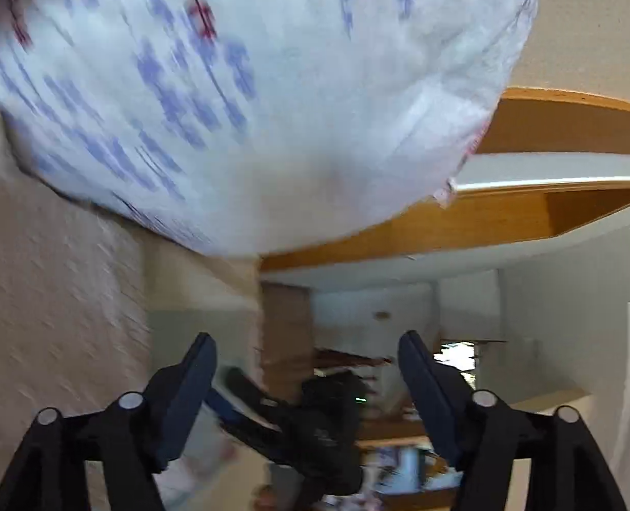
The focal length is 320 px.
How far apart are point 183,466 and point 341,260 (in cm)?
168.5

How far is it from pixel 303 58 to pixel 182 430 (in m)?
0.160

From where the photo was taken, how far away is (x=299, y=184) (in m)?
0.238

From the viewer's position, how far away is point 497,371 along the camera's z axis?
4.259 meters

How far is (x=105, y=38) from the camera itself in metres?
0.088

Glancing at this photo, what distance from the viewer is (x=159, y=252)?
314mm

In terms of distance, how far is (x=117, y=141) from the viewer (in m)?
0.143

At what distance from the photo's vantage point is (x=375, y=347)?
503.2 centimetres

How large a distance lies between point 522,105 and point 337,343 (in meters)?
5.077

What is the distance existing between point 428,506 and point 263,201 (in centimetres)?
271.8

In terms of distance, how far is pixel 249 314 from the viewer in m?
0.553

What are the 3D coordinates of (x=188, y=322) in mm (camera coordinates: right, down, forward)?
(-157, 82, 364)

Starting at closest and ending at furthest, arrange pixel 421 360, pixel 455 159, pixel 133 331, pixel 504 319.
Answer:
1. pixel 421 360
2. pixel 133 331
3. pixel 455 159
4. pixel 504 319

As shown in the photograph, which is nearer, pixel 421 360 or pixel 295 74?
pixel 421 360

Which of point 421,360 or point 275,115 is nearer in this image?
point 421,360

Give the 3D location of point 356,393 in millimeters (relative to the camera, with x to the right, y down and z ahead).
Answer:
(43, 142, 301)

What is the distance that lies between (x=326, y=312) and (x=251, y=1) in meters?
5.225

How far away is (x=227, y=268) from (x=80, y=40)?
41.5cm

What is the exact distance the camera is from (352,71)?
5.84 inches

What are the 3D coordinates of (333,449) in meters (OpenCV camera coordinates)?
(0.017, 0.168, 0.236)

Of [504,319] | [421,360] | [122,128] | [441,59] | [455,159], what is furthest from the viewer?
[504,319]

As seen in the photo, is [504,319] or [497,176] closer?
[497,176]

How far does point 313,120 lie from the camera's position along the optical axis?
0.175 metres
